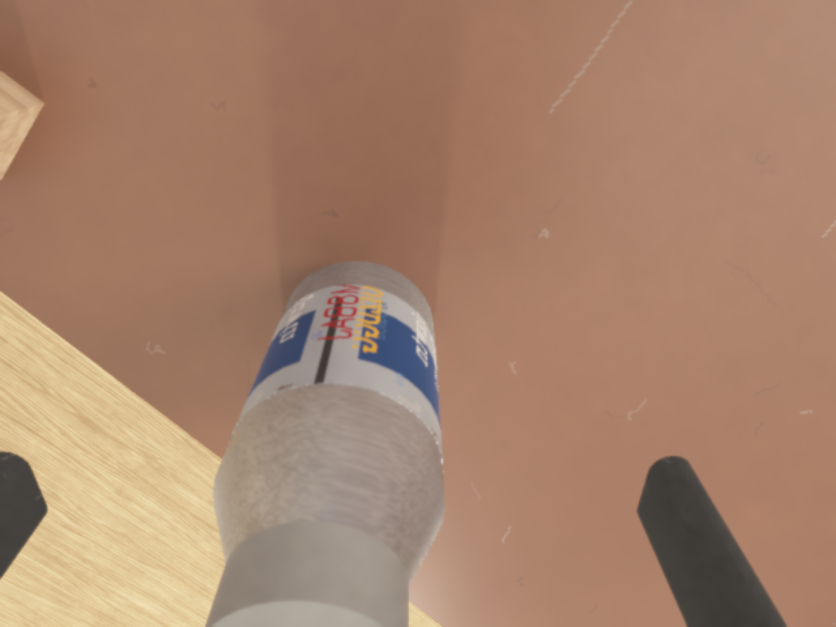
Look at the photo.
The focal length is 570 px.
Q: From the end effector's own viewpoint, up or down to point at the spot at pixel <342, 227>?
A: up
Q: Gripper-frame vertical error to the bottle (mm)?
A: up by 7 mm
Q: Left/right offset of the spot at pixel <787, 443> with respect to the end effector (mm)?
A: right by 135 mm
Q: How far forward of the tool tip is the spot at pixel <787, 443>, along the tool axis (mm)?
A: around 72 mm
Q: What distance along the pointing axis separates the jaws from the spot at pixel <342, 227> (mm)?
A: around 73 mm
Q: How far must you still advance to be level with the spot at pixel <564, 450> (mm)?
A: around 72 mm
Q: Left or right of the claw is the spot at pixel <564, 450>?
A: right
